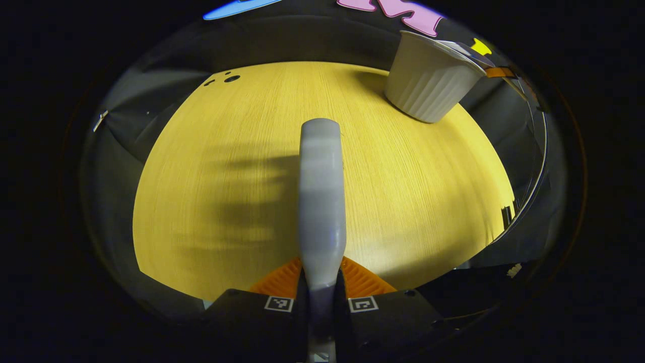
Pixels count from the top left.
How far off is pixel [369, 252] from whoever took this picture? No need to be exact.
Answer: ~185 mm.
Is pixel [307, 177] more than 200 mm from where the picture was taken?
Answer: No.
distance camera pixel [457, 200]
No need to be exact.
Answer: ~226 mm.
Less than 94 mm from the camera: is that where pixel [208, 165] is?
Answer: No.
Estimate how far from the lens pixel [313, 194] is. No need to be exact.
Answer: ~102 mm.
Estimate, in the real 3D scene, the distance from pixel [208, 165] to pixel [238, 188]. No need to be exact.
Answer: ~84 mm.
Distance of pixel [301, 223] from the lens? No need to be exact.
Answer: ~99 mm.
